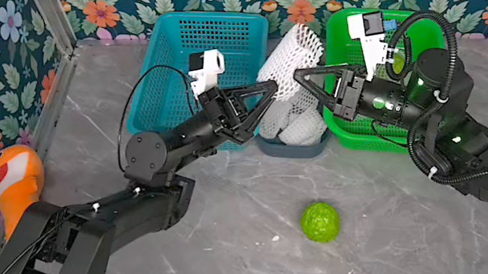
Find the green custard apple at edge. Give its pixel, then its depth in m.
(321, 222), 0.870 m
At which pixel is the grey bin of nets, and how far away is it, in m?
(273, 148), 1.023 m
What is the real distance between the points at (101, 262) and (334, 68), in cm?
36.5
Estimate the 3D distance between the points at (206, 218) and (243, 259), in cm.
10.8
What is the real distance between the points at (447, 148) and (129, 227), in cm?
39.2
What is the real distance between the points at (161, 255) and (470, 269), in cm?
56.1
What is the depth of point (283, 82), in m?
0.69
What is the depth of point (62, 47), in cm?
123.8
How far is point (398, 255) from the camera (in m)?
0.89
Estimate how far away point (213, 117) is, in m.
0.66
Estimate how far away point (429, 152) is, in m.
0.60
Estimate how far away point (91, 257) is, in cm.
46.4
